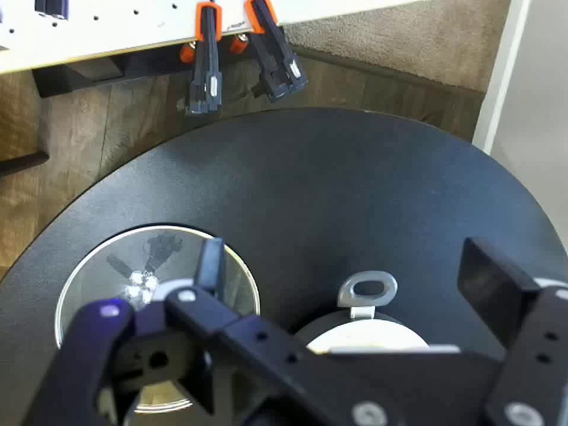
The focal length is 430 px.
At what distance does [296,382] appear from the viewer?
7.8cm

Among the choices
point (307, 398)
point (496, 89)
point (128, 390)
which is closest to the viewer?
point (307, 398)

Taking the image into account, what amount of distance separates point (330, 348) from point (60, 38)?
48.9 cm

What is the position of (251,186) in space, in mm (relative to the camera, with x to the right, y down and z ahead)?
(-45, -36, 594)

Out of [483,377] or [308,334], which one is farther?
[308,334]

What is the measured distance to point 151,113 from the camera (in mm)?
1287

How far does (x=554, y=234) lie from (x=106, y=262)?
71.2cm

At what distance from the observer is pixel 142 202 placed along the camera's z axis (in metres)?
0.558

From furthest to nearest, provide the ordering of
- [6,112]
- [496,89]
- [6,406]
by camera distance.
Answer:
1. [496,89]
2. [6,112]
3. [6,406]

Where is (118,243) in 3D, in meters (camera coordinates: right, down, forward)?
(-0.215, 0.040, 0.554)

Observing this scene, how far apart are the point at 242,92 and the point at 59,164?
0.585 metres

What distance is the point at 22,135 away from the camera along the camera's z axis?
47.94 inches

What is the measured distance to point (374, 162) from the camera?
636mm

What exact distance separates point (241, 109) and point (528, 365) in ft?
4.133

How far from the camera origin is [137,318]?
111 mm

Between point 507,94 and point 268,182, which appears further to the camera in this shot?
point 507,94

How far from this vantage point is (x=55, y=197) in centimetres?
128.8

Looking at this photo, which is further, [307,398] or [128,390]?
[128,390]

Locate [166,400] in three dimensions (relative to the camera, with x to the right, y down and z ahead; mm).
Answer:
(-163, 261, 594)

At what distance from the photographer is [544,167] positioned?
125.7cm

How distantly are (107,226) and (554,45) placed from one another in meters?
1.287

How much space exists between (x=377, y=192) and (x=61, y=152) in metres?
1.012

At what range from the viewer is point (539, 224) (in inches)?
29.09
